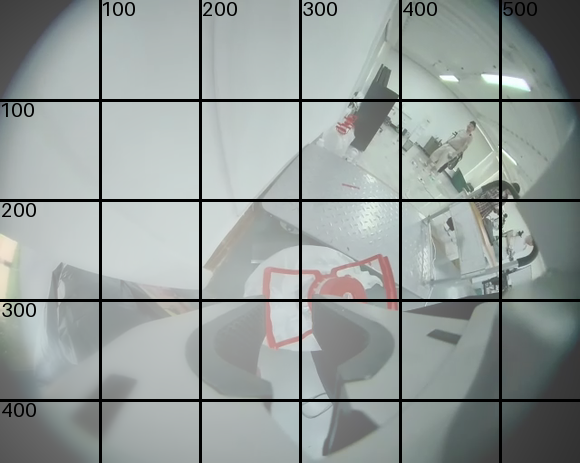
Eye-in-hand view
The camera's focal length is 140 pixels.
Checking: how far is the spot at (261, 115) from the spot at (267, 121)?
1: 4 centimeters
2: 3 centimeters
1

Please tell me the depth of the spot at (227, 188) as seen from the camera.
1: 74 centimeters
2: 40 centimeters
2

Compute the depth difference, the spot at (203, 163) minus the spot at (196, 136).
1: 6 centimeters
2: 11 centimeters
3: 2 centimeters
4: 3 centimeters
1

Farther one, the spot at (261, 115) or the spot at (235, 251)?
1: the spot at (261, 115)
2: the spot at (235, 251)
2

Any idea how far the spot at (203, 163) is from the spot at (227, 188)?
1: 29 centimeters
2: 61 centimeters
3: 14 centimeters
3

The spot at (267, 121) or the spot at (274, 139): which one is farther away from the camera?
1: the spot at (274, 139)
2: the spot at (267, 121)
1

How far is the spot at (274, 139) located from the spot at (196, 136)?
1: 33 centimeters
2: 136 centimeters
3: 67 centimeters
1

